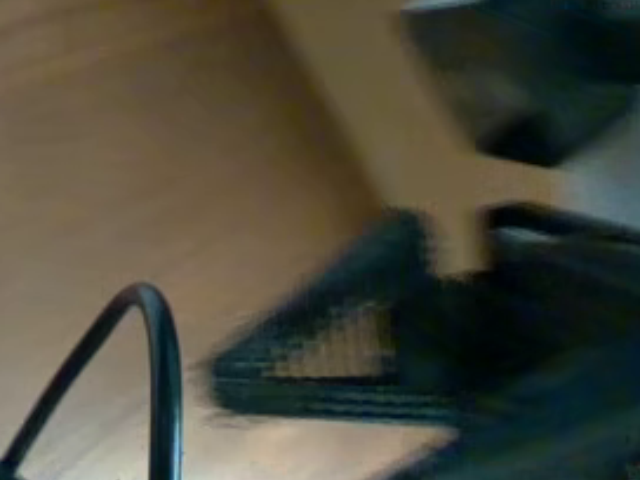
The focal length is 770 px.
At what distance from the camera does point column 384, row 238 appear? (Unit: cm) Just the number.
22.6
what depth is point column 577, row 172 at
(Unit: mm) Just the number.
190
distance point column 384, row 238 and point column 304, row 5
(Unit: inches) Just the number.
28.4
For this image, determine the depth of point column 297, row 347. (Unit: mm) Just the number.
223
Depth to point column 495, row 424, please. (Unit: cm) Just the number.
13.2
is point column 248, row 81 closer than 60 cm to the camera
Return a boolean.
false
